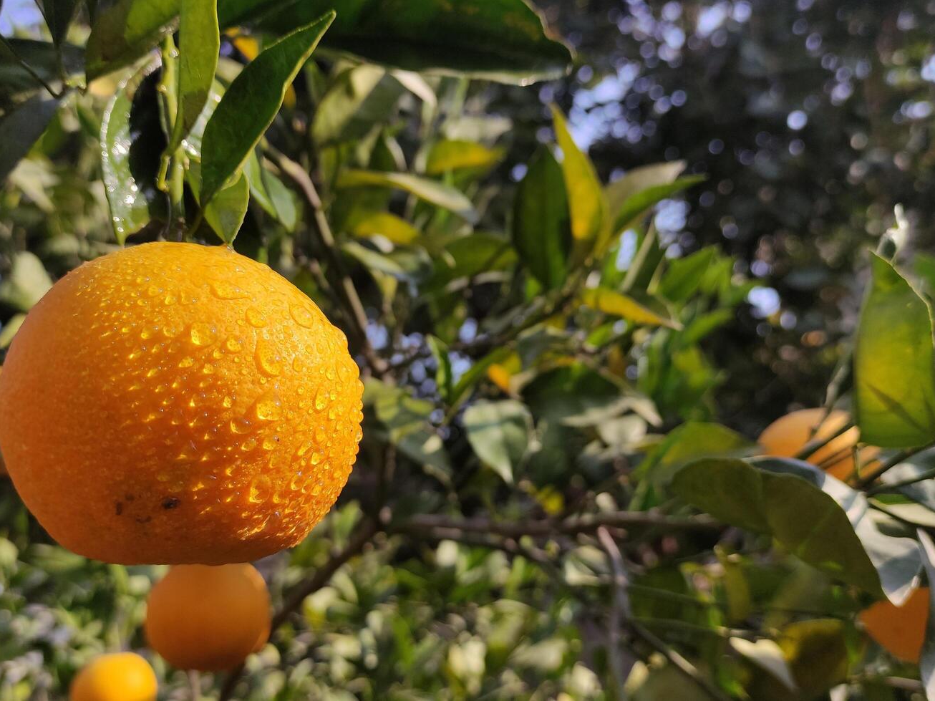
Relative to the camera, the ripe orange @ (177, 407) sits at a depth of 16.7 cm.
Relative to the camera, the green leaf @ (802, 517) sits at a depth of 22.0 cm.
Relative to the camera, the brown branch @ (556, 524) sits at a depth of 38.6 cm.
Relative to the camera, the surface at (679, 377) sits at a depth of 42.1 cm.
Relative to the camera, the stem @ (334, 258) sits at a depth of 33.2 cm.
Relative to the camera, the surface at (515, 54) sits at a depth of 23.2 cm.
